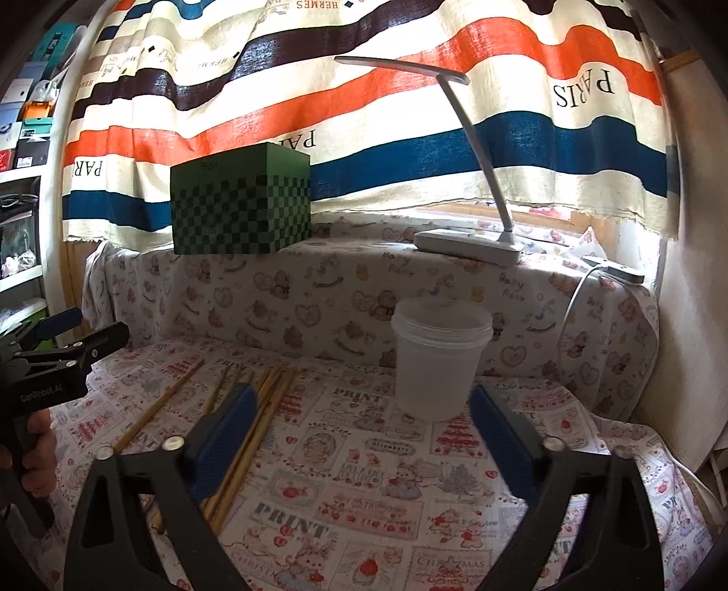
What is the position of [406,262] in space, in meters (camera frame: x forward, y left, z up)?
(0.302, -0.047, 0.049)

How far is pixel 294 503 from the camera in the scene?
0.161 meters

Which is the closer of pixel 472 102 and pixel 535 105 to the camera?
pixel 535 105

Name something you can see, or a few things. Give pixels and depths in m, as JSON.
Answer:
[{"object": "translucent plastic cup", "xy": [439, 359], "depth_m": 0.228}, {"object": "green checkered box", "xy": [241, 200], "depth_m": 0.290}, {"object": "white desk lamp", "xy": [469, 241], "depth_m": 0.290}, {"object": "striped curtain", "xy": [410, 114], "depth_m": 0.332}]

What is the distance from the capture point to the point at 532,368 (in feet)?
1.020

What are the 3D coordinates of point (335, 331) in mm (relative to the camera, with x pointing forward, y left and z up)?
(350, 36, -31)

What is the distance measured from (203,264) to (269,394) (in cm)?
21.8

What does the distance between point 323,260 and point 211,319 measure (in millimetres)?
211

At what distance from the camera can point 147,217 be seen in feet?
1.255

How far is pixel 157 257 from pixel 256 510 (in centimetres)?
42.4

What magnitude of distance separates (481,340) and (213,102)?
1.641 feet

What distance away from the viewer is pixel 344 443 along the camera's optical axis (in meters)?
0.226

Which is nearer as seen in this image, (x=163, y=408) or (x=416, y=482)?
(x=416, y=482)

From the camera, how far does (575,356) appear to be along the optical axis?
0.291m

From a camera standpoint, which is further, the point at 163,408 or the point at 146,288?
the point at 146,288

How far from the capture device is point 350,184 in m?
0.403

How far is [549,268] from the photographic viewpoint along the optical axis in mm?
278

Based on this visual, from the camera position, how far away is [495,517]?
0.143 meters
